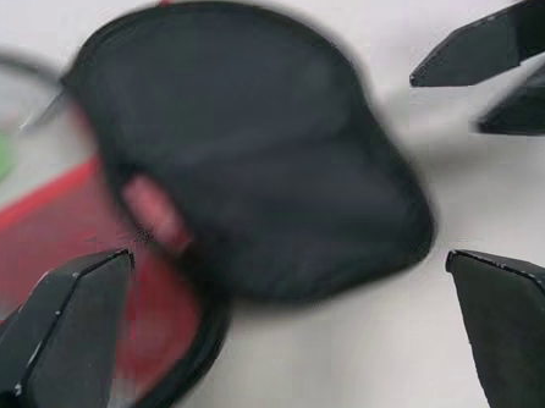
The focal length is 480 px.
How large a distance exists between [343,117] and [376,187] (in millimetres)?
55

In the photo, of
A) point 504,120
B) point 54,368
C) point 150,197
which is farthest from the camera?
point 150,197

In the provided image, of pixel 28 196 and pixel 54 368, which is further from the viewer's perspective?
pixel 28 196

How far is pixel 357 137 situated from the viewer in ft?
0.878

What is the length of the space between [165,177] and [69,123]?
0.250ft

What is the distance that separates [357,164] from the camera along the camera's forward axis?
253mm

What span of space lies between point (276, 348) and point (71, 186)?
0.130 m

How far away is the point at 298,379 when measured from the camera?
0.595 ft

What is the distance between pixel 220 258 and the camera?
210 mm

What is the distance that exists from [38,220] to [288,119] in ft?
0.467

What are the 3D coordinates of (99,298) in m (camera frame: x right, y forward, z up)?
(-0.030, 0.082, -0.016)

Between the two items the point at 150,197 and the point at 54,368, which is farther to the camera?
the point at 150,197

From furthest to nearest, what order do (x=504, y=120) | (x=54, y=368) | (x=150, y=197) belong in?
(x=150, y=197)
(x=504, y=120)
(x=54, y=368)

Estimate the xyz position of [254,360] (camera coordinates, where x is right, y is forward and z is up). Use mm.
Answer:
(-7, 185, -61)

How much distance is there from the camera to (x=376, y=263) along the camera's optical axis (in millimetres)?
215

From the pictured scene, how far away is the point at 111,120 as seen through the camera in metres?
0.265

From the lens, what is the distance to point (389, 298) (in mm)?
208

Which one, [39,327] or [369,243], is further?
[369,243]

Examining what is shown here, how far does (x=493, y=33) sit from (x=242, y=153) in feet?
0.423

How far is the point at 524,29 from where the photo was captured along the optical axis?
223mm

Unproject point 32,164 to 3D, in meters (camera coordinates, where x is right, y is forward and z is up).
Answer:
(-0.125, 0.248, 0.021)

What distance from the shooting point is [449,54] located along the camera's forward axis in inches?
8.80
